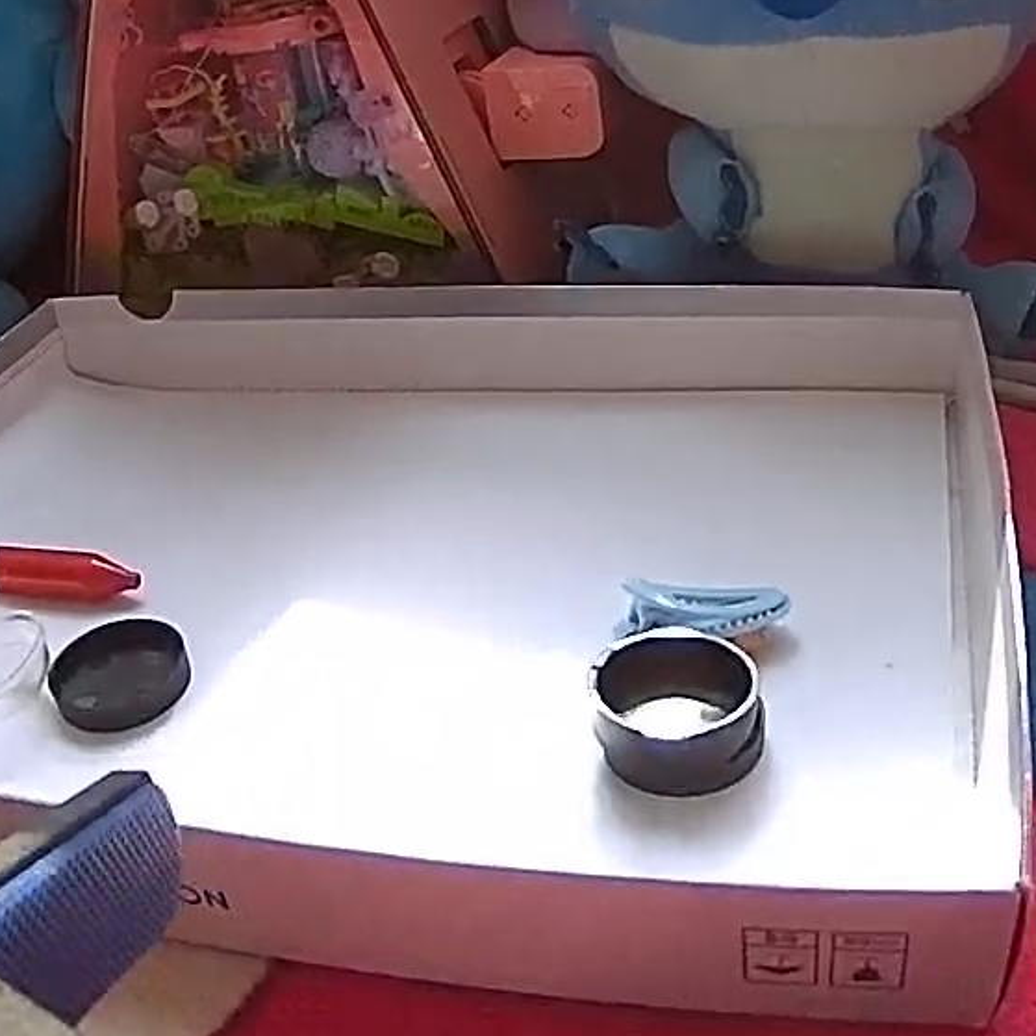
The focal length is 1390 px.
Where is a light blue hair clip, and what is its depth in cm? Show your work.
Location: (708, 605)
Edges: (627, 607), (788, 607)
Apparent size = 788 - 627 = 161 px
True size ~ 3.6 cm
Distance from the camera = focal length * true size / apparent size = 1390 * 3.6 / 161 = 31.1 cm
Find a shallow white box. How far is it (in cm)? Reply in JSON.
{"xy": [569, 934], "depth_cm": 21.3}
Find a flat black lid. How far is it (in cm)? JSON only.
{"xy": [119, 675], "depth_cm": 29.7}
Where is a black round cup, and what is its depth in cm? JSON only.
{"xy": [675, 707], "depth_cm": 27.7}
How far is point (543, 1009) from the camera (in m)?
0.224
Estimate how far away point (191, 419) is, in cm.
42.0
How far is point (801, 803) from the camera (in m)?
0.263
